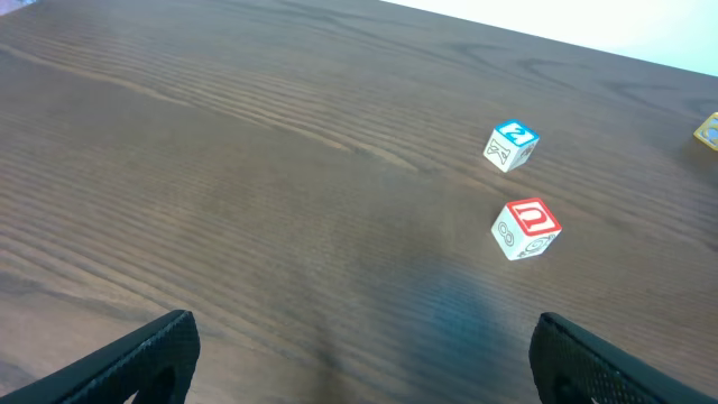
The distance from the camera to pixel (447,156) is 33.1 centimeters.
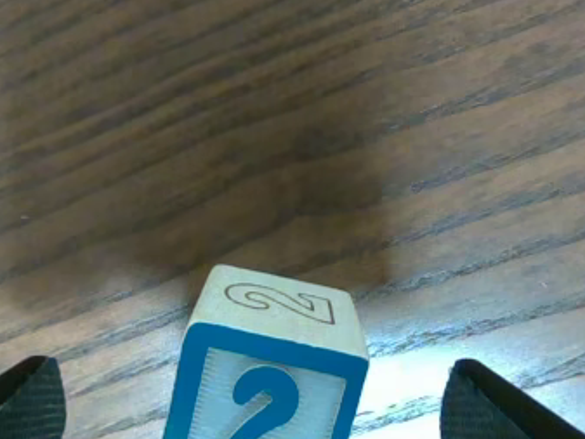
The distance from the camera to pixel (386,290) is 11.9 centimeters.
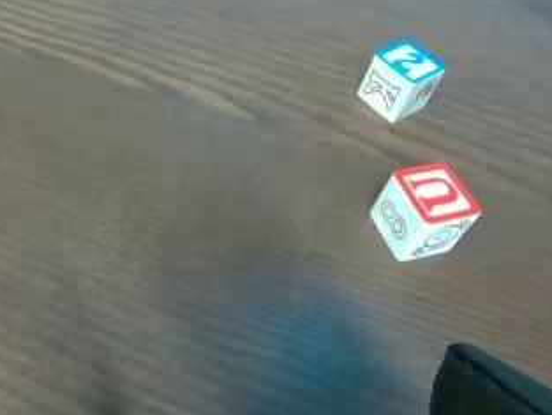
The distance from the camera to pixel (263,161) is 29.9 centimeters.
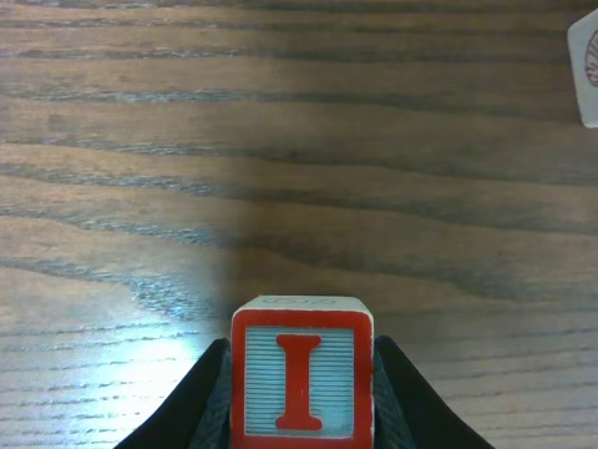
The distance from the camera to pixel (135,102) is 11.2 centimeters.
